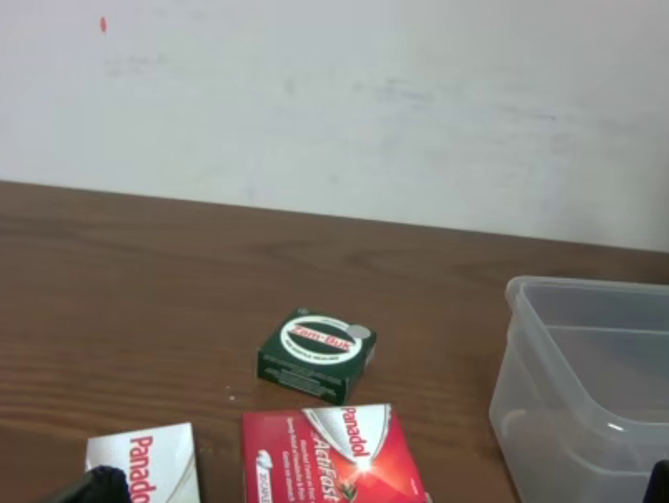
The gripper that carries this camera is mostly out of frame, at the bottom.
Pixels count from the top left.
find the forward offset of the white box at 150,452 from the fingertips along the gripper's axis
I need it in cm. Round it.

14

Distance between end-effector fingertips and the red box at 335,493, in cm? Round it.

18

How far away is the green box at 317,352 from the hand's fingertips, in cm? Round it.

27

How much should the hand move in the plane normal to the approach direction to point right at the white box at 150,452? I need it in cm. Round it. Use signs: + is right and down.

(-11, 11)

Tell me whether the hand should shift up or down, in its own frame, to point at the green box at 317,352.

down

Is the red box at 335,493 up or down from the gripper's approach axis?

down

